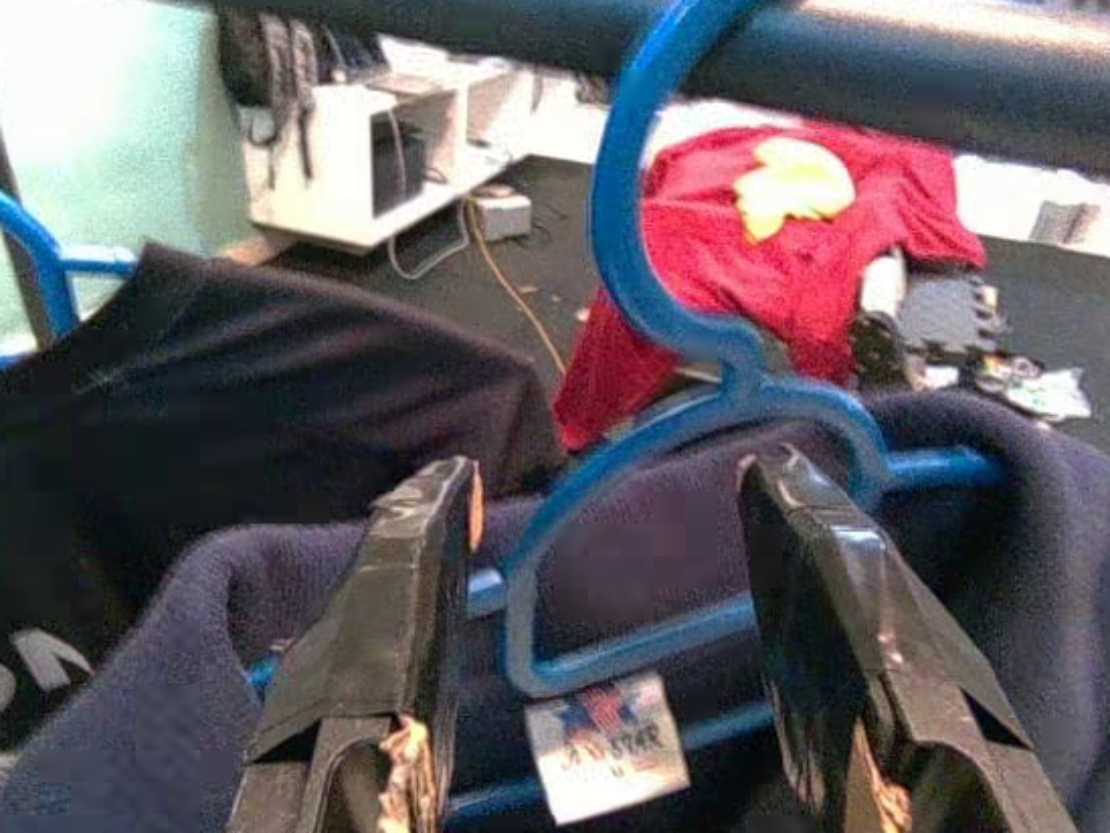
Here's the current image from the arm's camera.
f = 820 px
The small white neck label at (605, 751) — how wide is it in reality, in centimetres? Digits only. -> 3.3
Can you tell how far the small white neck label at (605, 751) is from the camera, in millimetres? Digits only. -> 185
